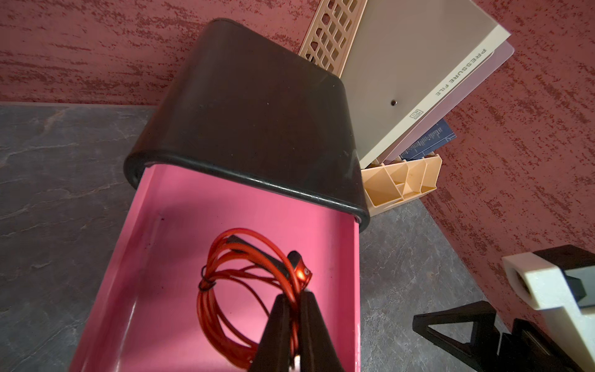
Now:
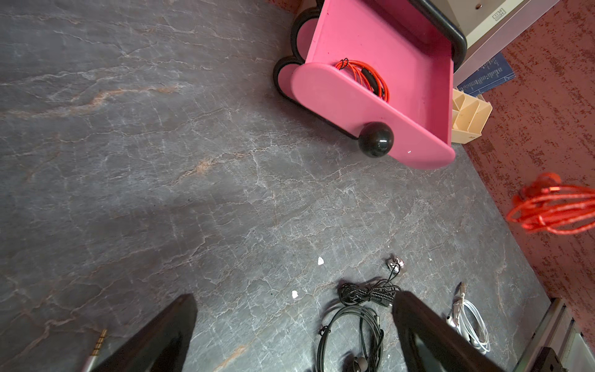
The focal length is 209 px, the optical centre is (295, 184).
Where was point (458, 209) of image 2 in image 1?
[421, 298]
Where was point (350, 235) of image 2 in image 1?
out of view
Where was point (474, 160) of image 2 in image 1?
[435, 209]
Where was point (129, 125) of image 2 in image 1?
out of view
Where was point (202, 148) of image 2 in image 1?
out of view
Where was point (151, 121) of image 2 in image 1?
out of view
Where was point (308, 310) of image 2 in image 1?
out of view
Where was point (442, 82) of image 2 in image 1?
[347, 254]
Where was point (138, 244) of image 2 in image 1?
out of view
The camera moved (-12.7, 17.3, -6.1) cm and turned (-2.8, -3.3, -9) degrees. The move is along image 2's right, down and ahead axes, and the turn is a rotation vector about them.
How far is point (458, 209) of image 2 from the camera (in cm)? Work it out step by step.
Same point in image 1: (421, 298)
Lens distortion: small, but non-square pixels can throw off triangulation
Depth ≈ 45.9 cm
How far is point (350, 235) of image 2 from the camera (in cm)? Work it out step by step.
Same point in image 1: out of view, so can't triangulate
Depth ≈ 28.8 cm
